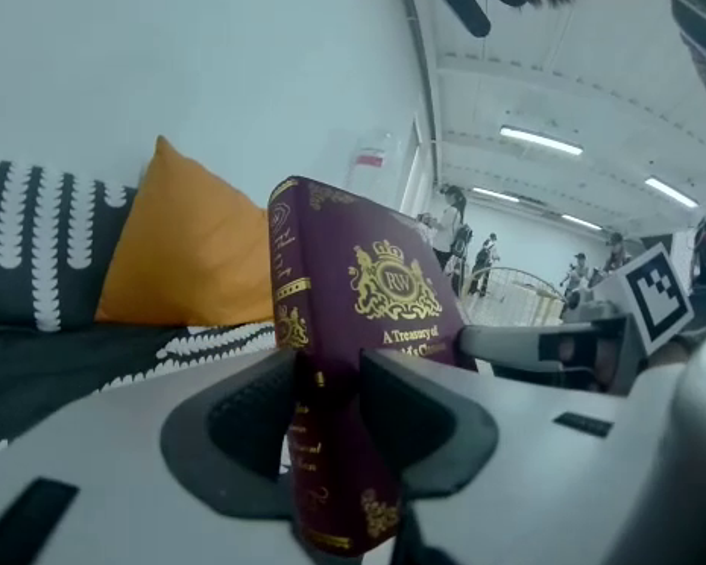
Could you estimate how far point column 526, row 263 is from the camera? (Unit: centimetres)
Roughly 500.2 cm.
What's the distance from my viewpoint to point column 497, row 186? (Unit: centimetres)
Approximately 460.3 cm.
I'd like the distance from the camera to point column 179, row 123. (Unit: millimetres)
Somewhere near 385 mm.
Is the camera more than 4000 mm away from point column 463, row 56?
No
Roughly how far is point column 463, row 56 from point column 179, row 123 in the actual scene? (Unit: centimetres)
That's roughly 283.5 cm.
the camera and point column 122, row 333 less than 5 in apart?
No
